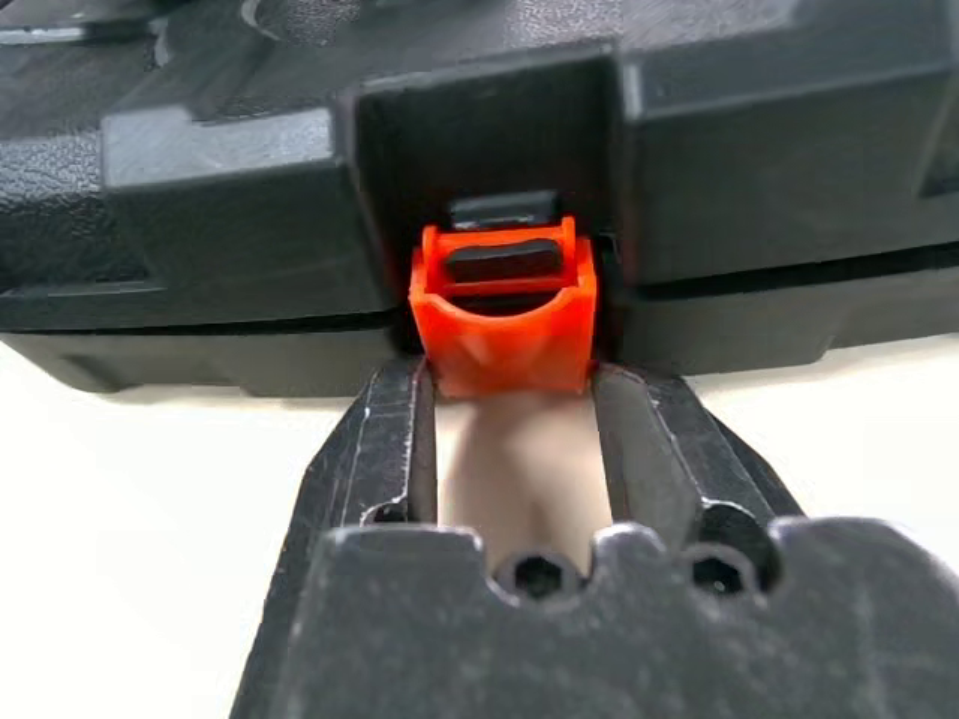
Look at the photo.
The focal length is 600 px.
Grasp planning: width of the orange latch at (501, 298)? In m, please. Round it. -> 0.03 meters
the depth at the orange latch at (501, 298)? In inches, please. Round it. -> 4 inches
